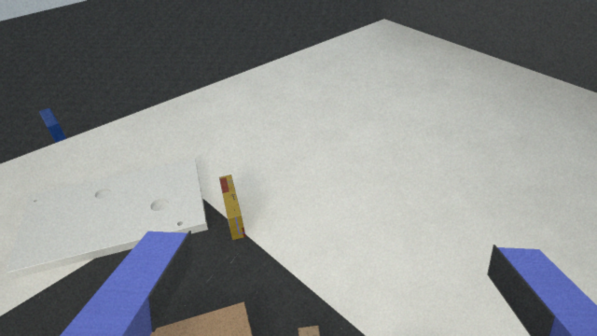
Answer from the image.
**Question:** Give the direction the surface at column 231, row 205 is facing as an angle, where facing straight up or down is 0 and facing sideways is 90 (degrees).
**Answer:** 0

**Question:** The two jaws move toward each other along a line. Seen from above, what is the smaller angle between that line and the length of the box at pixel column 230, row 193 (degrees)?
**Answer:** 71

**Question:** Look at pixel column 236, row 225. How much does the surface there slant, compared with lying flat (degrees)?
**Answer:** 90

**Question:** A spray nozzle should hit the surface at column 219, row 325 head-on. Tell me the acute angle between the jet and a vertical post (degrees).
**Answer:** 0

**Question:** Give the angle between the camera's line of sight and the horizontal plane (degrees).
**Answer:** 40

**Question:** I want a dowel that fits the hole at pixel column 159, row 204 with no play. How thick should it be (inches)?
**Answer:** 0.9

